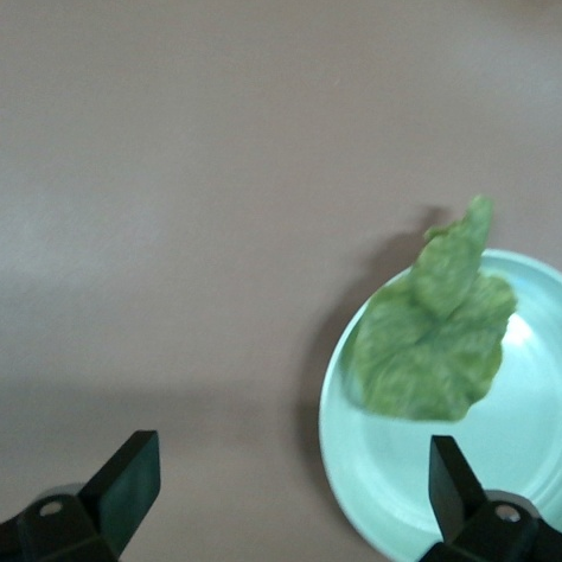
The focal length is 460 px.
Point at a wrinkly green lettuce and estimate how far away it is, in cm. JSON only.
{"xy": [423, 345], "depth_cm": 28.2}
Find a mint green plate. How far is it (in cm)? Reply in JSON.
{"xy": [542, 440], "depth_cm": 30.0}
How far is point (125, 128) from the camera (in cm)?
27.5
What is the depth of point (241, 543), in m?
0.28
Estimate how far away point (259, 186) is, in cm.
28.6
